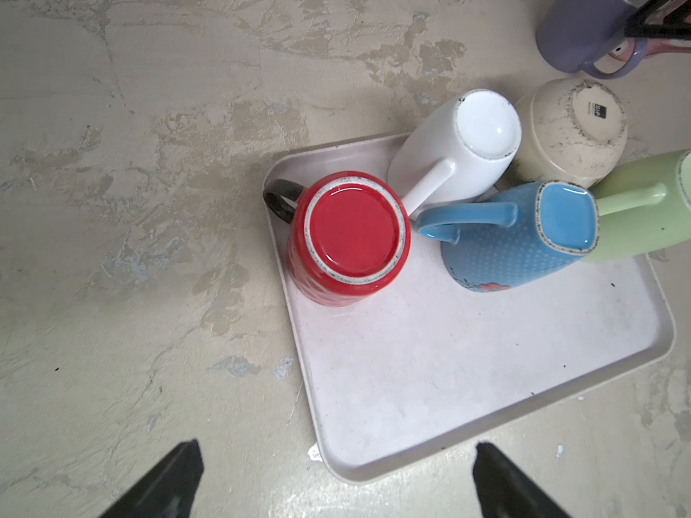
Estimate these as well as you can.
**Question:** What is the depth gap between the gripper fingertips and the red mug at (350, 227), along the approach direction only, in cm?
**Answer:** 12.0 centimeters from the fingertips.

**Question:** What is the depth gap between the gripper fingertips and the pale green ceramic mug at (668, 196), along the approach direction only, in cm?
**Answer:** 16.7 centimeters from the fingertips.

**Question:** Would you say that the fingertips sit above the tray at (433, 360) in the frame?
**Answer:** Nope.

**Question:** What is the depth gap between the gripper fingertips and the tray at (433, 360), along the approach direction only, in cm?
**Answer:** 14.8 centimeters from the fingertips.

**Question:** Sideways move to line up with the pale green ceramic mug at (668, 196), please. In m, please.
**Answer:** Approximately 0.251 meters right.

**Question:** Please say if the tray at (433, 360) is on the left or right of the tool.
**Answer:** From what I can see, right.

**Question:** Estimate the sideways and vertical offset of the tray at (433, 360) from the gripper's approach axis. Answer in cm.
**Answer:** Move the gripper 8.5 centimeters right and 12.1 centimeters down.

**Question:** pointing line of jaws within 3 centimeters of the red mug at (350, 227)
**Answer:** Yep

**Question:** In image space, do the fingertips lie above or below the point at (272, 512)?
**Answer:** The fingertips appear above the point at (272, 512) in the shot.

